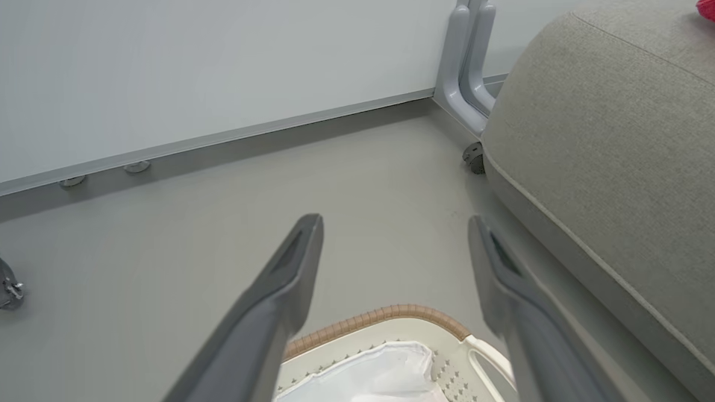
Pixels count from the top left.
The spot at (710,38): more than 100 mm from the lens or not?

yes

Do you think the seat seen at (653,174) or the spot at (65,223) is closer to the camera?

the seat seen at (653,174)

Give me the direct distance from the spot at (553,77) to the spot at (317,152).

approx. 422 mm

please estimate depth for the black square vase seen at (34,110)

I can't see the black square vase here.

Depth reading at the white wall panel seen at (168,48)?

approx. 479 mm

